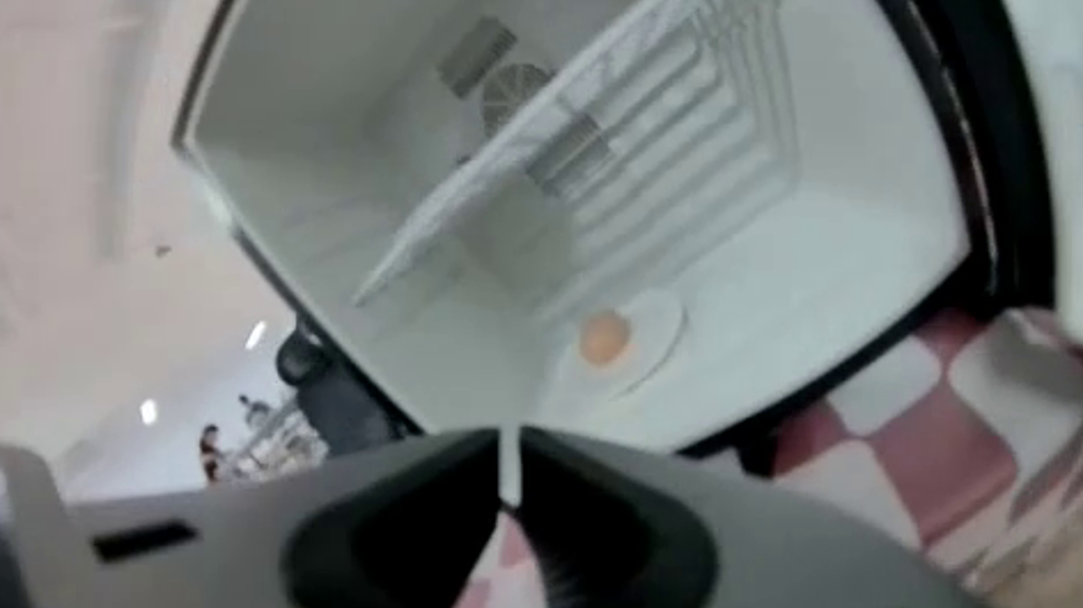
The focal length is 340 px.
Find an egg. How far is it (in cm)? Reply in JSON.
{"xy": [606, 329], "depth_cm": 31.4}
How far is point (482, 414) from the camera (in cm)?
28.3
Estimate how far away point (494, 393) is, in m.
0.307
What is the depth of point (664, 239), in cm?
34.5
